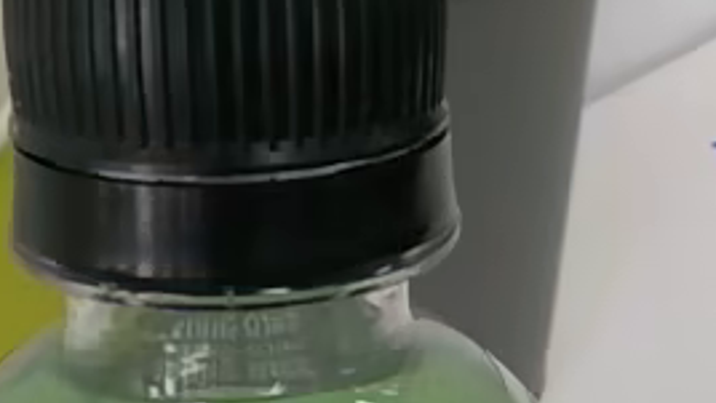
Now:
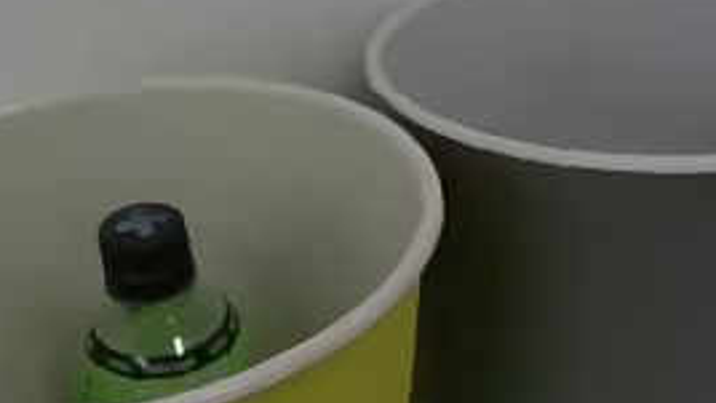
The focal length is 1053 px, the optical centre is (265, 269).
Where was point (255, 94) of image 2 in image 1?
out of view
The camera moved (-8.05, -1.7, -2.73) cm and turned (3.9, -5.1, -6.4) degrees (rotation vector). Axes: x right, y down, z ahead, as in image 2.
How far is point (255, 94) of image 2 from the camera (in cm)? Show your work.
Match in image 1: out of view, so can't triangulate
Depth ≈ 39.4 cm
